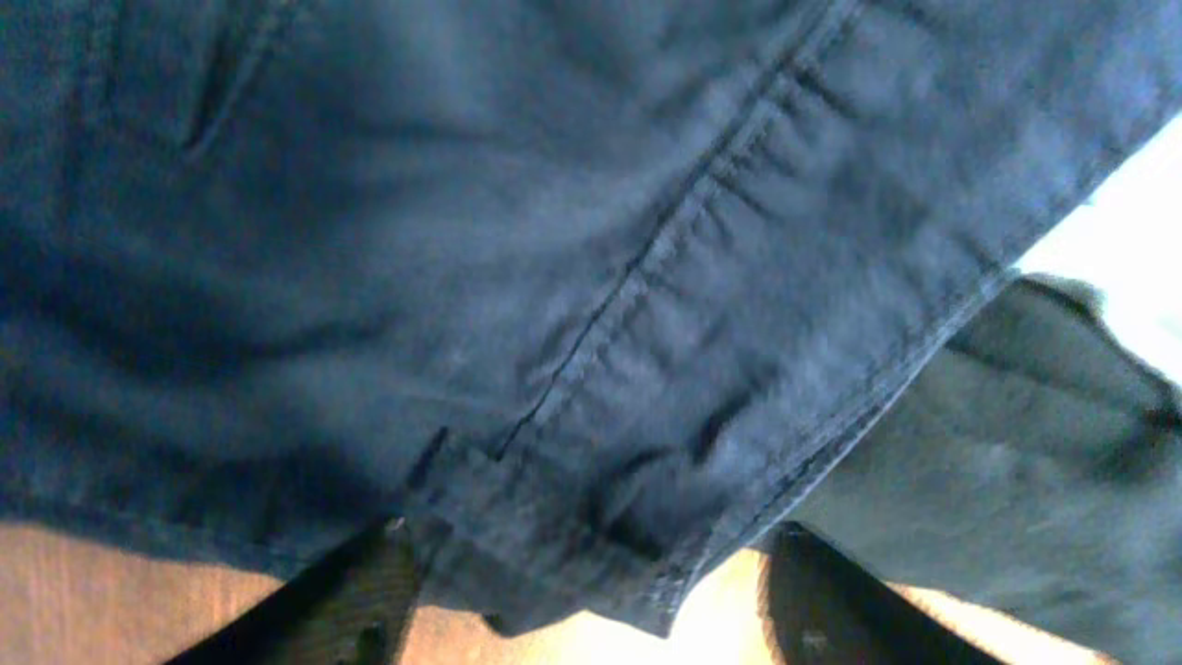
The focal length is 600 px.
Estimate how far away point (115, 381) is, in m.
0.10
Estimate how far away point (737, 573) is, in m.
0.15
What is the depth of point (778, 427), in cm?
9.5
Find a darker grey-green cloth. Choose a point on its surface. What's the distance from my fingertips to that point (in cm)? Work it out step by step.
Where the fingertips would meet: pixel (584, 550), depth ≈ 9.5 cm
Darker grey-green cloth: pixel (1035, 425), depth ≈ 10.5 cm
Ahead = object depth - fingertip depth = 10.5 - 9.5 = 1.0 cm
Right of the fingertips ≈ 8.0 cm
Down from the fingertips ≈ -1.8 cm
Total distance = sqrt(ahead^2 + right^2 + down^2) = sqrt(1.0^2 + 8.0^2 + (-1.8)^2) = 8.3 cm
